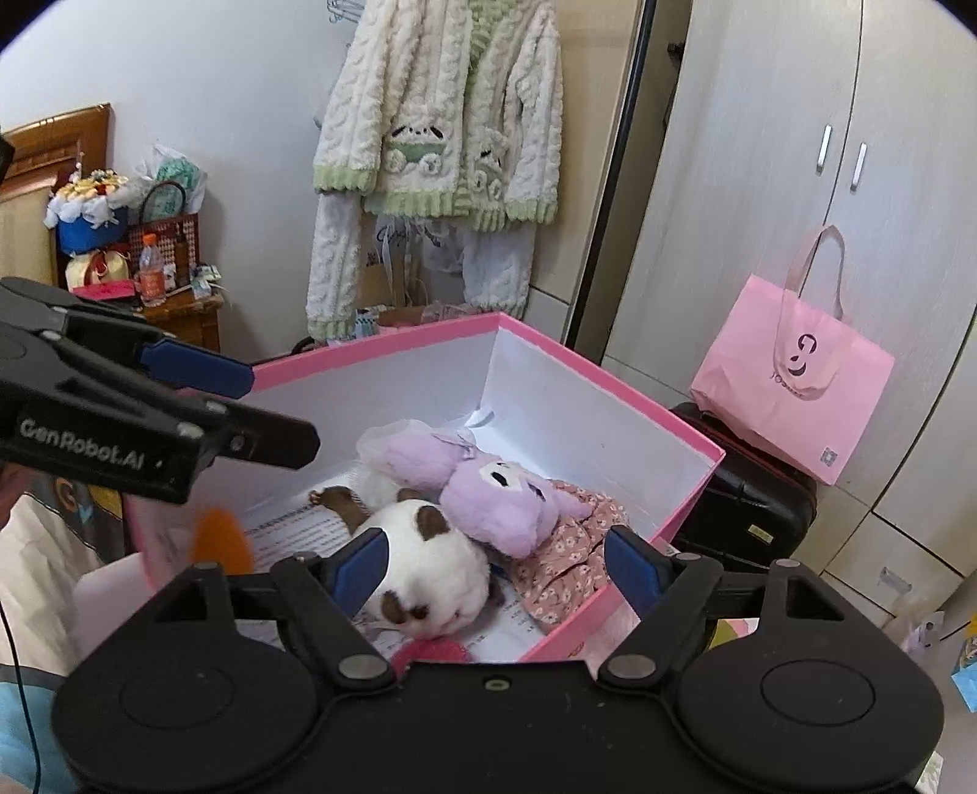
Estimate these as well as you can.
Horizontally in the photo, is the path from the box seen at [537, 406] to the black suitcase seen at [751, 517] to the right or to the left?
right
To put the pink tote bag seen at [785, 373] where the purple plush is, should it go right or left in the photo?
left
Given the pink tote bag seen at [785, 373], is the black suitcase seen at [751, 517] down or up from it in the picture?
down
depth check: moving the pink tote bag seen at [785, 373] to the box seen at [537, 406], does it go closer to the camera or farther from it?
closer
